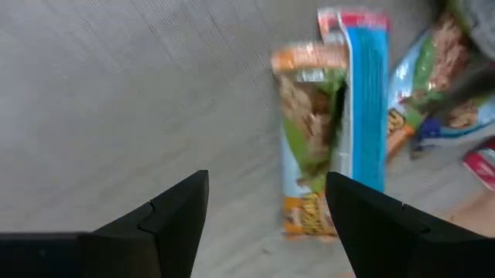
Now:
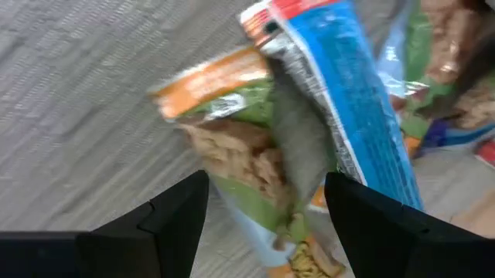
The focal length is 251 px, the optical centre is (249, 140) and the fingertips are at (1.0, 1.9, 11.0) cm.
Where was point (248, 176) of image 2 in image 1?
[303, 125]
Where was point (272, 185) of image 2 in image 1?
[315, 139]
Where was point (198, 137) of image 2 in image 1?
[285, 86]
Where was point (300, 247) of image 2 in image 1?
[313, 195]
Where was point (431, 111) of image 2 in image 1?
[425, 109]
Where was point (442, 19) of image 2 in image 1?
[444, 50]
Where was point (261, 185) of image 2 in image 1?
[308, 134]
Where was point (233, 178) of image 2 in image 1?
[294, 121]
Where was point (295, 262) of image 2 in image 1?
[304, 202]
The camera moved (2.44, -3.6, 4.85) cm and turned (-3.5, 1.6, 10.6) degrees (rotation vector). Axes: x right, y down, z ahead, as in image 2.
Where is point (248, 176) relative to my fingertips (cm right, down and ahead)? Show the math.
Match in image 1: (303, 125)
Lens distortion: small
With the camera's turn undone = (303, 125) rotated by (3.5, -1.6, -10.6) degrees = (291, 101)
Shift in y = 101 - 176 = -75 px
Pixels from centre = 101 - 140 = -39 px
Depth = (focal length × move down - pixels from centre × move ahead) / shift = (251 × (-3.6) - (-39) × 4.85) / (-75) = (-903.6 - (-189.15)) / (-75) = -714.45 / (-75) = 9.5 cm
Right of the camera = (x - centre x) × depth / focal length = (248 - 249) × 9.5 / 251 = 0.0 cm
Down from the camera = (y - centre y) × depth / focal length = (176 - 140) × 9.5 / 251 = 1.4 cm
From the fingertips = (right, down, depth) - fingertips = (0.0, 1.4, 9.5) - (1.0, 1.9, 11.0) = (-1.0, -0.5, -1.5) cm
If I closed now, would that point be between the fingertips? yes
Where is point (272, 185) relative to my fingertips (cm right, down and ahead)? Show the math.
Match in image 1: (315, 139)
Lens distortion: small
With the camera's turn undone = (315, 139) rotated by (3.5, -1.6, -10.6) degrees = (305, 112)
Shift in y = 112 - 185 = -73 px
Pixels from centre = 112 - 140 = -28 px
Depth = (focal length × move down - pixels from centre × move ahead) / shift = (251 × (-3.6) - (-28) × 4.85) / (-73) = (-903.6 - (-135.8)) / (-73) = -767.8 / (-73) = 10.5 cm
Right of the camera = (x - centre x) × depth / focal length = (272 - 249) × 10.5 / 251 = 1.0 cm
Down from the camera = (y - centre y) × depth / focal length = (185 - 140) × 10.5 / 251 = 1.9 cm
From the fingertips = (right, down, depth) - fingertips = (1.0, 1.9, 10.5) - (1.0, 1.9, 11.0) = (0.0, 0.0, -0.5) cm
If I closed now, would that point be between the fingertips? yes
